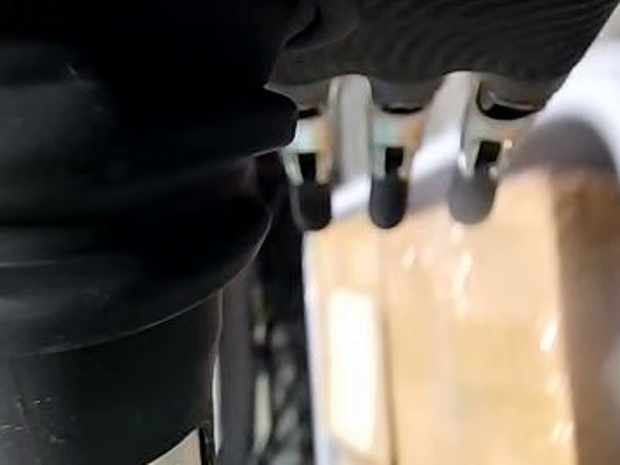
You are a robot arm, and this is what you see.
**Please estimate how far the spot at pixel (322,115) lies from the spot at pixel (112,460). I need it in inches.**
4

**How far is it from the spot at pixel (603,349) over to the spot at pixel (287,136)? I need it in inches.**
5

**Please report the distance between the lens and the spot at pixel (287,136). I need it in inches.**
3

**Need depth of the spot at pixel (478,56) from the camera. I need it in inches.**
4

